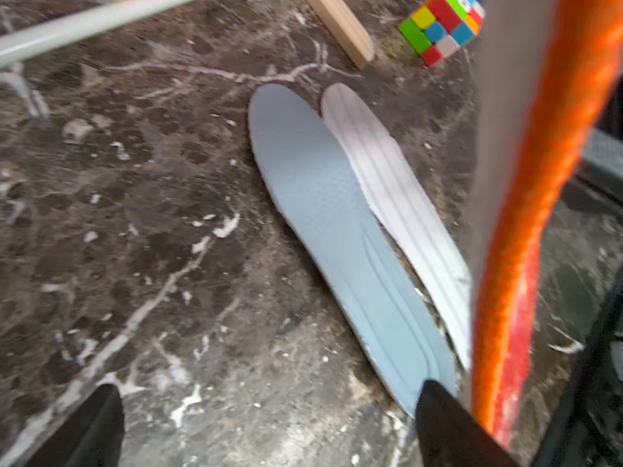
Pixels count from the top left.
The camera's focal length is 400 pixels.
Q: Turn this photo upside down. Is the colourful puzzle cube at pixel (446,23) then to the left or right of the gripper? Return JSON.
A: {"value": "left"}
Q: If pixels are streamed from the bottom row upward, does the colourful puzzle cube at pixel (446,23) arrive after the insole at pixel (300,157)? Return JSON.
A: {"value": "yes"}
Q: To find the colourful puzzle cube at pixel (446,23) in the image after spotting the insole, should I look right or left? Return JSON.
A: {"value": "right"}
